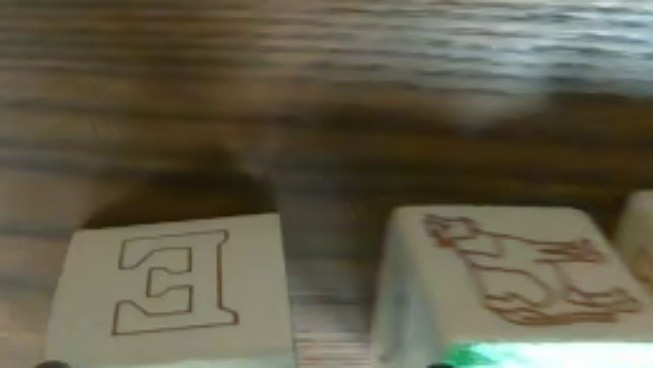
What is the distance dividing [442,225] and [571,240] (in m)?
0.017

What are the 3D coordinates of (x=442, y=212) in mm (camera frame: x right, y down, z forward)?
(16, 4, 121)

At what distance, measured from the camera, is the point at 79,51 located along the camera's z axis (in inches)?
4.21

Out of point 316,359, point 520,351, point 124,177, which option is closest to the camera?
point 520,351

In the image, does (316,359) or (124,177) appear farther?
(316,359)

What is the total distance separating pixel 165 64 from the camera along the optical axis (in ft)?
0.359

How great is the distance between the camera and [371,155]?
121 mm

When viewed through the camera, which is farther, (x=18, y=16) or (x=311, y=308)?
(x=311, y=308)

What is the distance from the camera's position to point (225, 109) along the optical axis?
0.114 m

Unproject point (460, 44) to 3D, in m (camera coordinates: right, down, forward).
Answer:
(0.018, -0.019, 0.114)

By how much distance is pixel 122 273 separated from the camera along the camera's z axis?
0.107 metres

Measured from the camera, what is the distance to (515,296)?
0.102 meters

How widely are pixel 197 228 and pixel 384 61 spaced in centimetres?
3.5

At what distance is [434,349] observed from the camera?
0.323 ft

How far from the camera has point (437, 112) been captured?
0.119 m

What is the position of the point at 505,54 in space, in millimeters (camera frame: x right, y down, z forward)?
(25, -18, 115)

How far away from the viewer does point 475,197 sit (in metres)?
0.127

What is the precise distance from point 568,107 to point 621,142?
0.011m

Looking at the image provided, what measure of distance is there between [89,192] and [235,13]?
0.035 m

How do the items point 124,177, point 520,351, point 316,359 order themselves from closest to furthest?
point 520,351
point 124,177
point 316,359

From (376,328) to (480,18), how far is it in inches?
1.99

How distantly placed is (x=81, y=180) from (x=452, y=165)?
0.054 metres

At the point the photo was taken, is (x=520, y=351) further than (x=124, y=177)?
No
